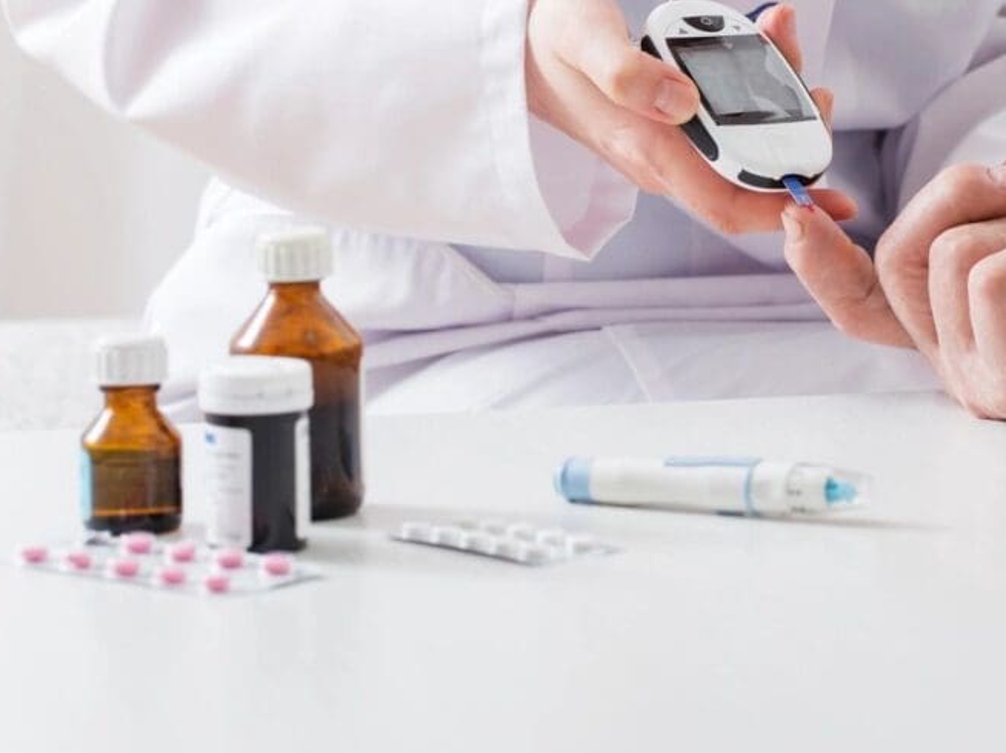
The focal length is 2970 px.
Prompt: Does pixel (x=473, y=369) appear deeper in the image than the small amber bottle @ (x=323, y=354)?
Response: Yes

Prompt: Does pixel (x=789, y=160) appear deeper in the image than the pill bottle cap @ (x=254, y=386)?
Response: Yes

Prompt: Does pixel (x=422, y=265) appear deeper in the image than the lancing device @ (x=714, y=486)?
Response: Yes

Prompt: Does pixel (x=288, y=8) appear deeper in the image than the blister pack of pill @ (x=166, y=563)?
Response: Yes

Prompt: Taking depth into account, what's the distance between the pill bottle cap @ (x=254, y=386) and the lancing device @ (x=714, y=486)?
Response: Approx. 6.5 inches

